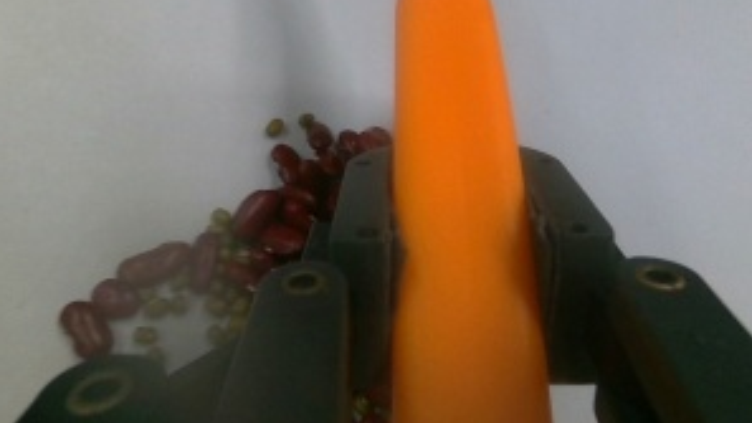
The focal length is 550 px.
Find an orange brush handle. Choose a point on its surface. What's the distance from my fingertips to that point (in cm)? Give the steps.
Where the fingertips would meet: at (445, 193), depth ~ 11.2 cm
Orange brush handle: at (472, 414), depth ~ 7.0 cm
Forward = object depth - fingertip depth = 7.0 - 11.2 = -4.2 cm
Right of the fingertips ~ 0.0 cm
Down from the fingertips ~ 2.6 cm
Straight-line distance = sqrt(forward**2 + right**2 + down**2) = sqrt((-4.2)**2 + 0.0**2 + 2.6**2) = 4.9 cm
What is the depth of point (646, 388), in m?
0.06
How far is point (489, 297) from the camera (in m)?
0.08
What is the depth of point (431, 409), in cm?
7.2
